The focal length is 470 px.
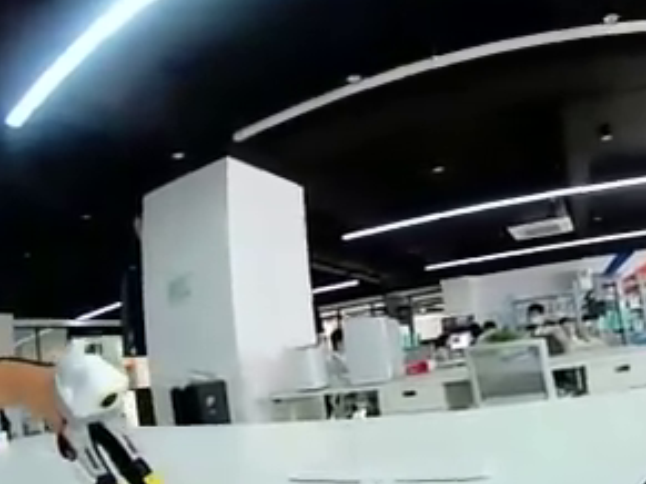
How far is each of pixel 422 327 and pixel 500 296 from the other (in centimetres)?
105.6

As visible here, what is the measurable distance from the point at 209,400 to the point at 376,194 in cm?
288.3

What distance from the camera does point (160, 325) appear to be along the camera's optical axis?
368.3 centimetres

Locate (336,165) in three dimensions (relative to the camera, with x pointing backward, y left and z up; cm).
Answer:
(-441.3, -10.9, 72.4)

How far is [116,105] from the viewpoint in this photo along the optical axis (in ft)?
10.222

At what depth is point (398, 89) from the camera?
3389 millimetres

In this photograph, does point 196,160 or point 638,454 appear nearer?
point 638,454

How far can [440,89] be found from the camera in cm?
338.1

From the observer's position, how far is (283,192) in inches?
163.50

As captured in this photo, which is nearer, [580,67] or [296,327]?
[580,67]

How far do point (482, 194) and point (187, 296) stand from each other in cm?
342.0

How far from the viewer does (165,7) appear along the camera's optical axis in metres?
2.390

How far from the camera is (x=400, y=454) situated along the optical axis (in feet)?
2.325

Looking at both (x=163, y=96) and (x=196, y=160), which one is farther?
(x=196, y=160)

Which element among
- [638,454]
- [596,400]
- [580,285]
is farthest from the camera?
[580,285]

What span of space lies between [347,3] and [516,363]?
227.4 cm

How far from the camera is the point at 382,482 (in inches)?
21.76

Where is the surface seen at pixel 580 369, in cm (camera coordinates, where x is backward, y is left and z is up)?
(-213.7, -134.9, -65.1)

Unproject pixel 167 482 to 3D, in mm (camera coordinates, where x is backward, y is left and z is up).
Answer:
(-696, 286, -388)

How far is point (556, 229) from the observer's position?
5.207 meters

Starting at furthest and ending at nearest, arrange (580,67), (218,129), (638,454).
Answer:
(218,129) → (580,67) → (638,454)

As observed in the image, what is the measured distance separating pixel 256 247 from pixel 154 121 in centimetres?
130.4

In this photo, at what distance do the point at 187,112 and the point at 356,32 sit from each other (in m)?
1.357
